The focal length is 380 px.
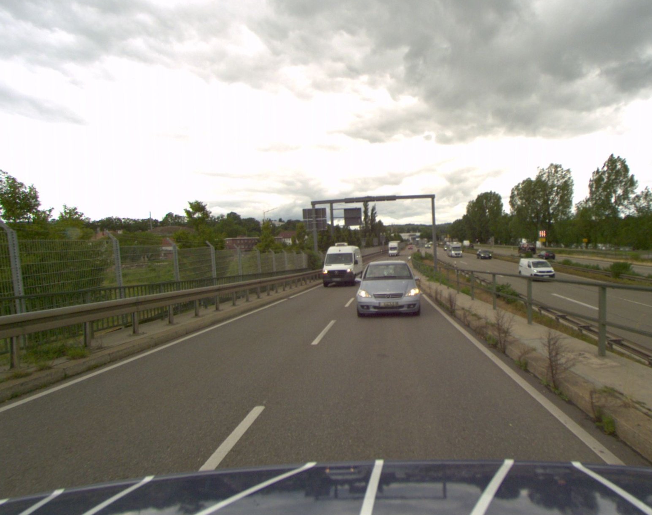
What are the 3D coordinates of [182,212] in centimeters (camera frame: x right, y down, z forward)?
(-580, -184, 1714)

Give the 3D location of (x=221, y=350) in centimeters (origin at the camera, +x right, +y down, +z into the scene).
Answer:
(-200, 188, 804)

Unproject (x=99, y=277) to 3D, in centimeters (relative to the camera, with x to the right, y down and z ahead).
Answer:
(-484, 46, 925)

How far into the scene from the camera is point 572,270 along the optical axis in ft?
118

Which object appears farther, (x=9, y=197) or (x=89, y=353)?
(x=9, y=197)

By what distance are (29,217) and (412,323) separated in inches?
366

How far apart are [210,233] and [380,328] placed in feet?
36.3

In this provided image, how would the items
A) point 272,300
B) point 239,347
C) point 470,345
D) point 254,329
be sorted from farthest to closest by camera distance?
point 272,300 > point 254,329 > point 239,347 > point 470,345

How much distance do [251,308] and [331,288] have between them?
10357 mm

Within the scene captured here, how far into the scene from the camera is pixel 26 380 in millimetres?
5934

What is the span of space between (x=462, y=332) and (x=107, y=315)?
719 centimetres

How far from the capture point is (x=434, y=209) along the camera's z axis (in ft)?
113

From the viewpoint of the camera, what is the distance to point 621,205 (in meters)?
67.6

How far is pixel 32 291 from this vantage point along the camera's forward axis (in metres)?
9.02

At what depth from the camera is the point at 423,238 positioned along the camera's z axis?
7153 cm

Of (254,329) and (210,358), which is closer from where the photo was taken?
(210,358)

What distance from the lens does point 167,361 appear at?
740 cm

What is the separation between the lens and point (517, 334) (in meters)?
7.02

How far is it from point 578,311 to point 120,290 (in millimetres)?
20970

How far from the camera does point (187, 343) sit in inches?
354

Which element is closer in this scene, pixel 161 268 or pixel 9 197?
pixel 9 197

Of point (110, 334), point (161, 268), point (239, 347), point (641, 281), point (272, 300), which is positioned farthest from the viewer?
point (641, 281)

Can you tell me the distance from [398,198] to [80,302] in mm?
29713
